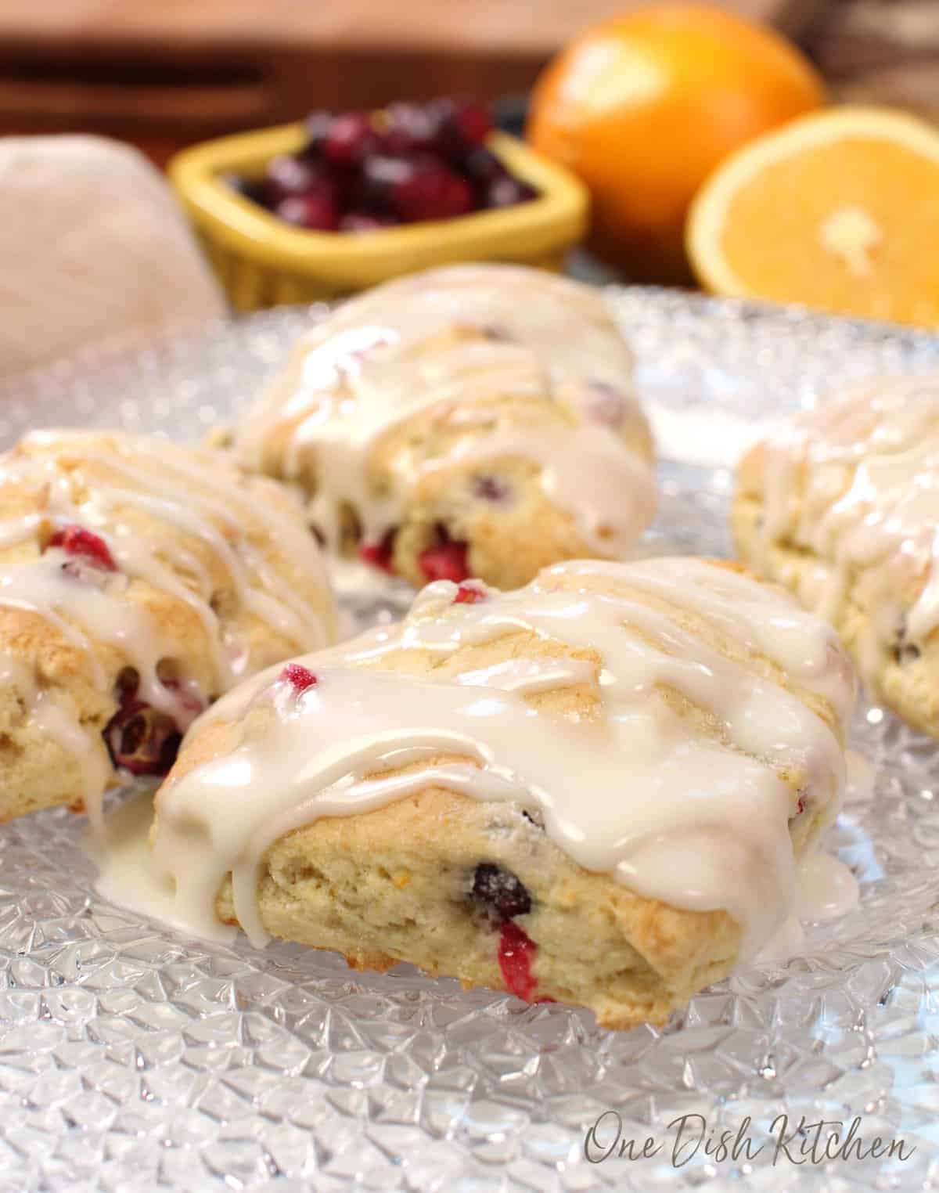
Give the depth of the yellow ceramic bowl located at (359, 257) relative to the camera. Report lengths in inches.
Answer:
19.5 in.
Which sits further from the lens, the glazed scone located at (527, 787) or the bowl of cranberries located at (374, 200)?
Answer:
The bowl of cranberries, it's more distant.
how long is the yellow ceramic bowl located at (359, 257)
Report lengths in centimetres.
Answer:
Estimated 9.2 cm.
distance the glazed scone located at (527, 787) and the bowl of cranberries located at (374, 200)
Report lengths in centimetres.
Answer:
Roughly 26.7 cm.
